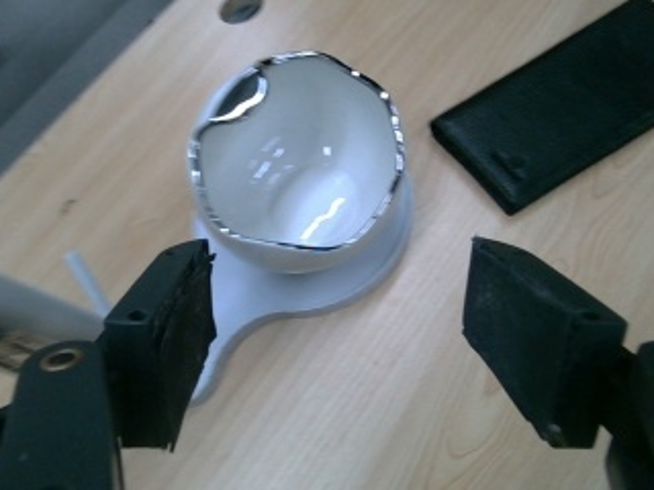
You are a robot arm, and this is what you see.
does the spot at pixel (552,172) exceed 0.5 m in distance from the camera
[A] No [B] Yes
A
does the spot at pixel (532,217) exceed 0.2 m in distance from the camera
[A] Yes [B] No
A
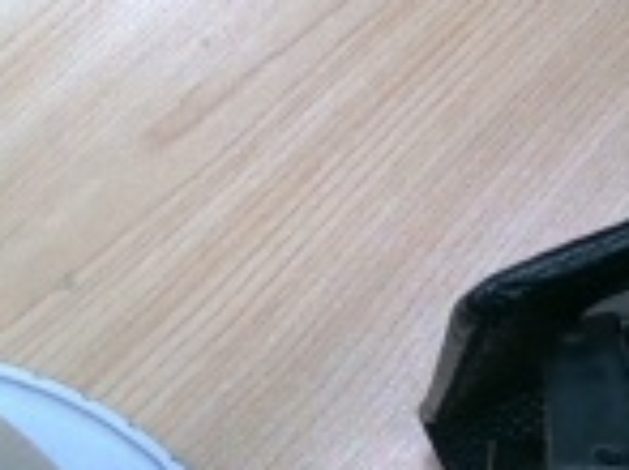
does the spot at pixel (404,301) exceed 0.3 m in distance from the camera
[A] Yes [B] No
B
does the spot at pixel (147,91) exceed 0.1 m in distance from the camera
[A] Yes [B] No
A
